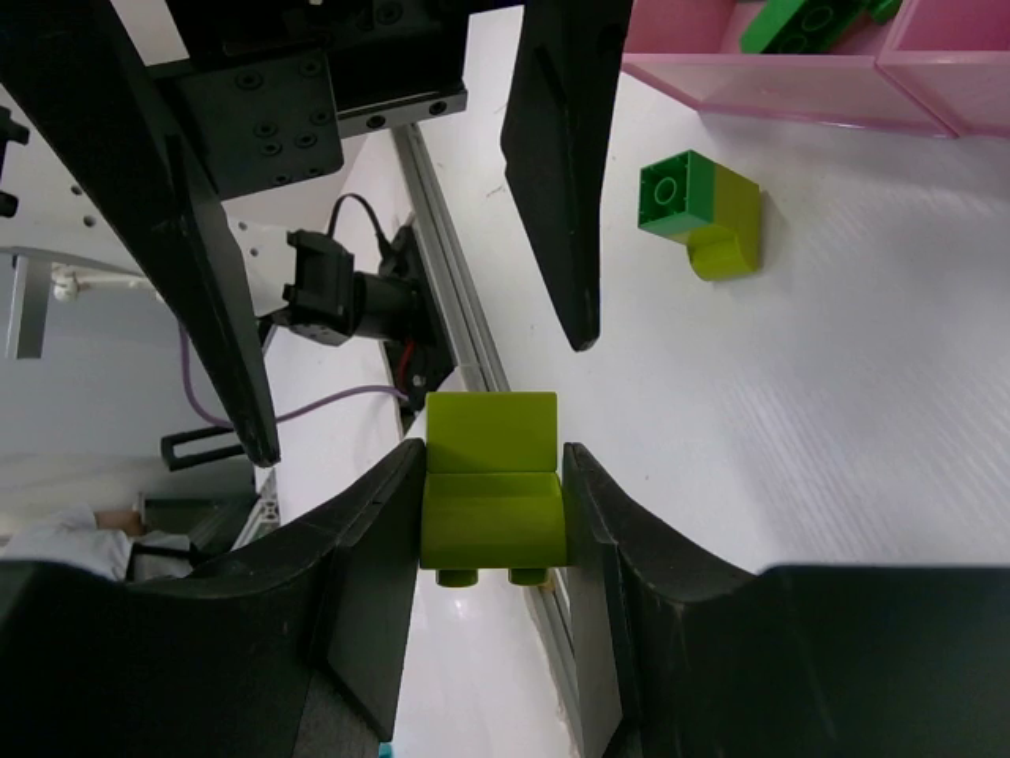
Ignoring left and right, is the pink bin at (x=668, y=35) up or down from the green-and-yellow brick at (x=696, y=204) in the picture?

up

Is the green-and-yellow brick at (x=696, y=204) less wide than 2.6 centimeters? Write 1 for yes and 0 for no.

0

